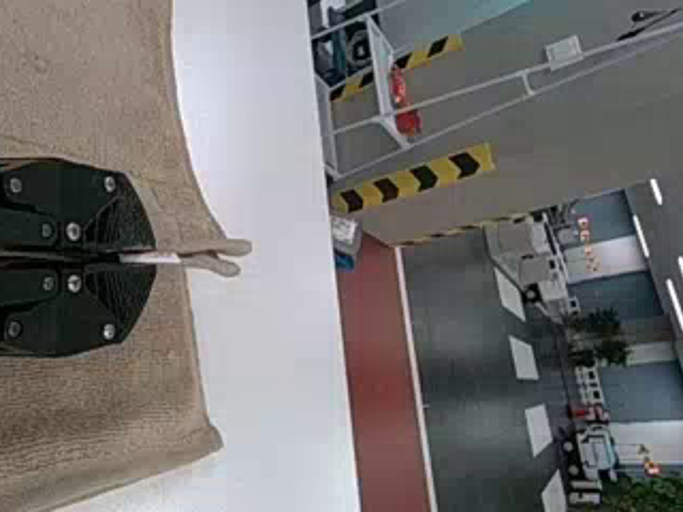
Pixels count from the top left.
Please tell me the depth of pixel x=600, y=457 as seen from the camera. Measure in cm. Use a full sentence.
The estimated depth of pixel x=600, y=457 from the camera is 806.4 centimetres.

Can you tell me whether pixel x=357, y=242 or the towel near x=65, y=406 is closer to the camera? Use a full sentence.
Of pixel x=357, y=242 and the towel near x=65, y=406, the one in front from the camera's view is the towel near x=65, y=406.

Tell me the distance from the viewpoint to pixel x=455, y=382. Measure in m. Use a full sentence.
Looking through the camera, pixel x=455, y=382 is about 3.761 metres away.

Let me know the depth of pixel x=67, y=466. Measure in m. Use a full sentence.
Pixel x=67, y=466 has a depth from the camera of 0.196 metres.

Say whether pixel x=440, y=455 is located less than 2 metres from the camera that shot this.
No.

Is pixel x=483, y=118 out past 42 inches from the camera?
Yes.

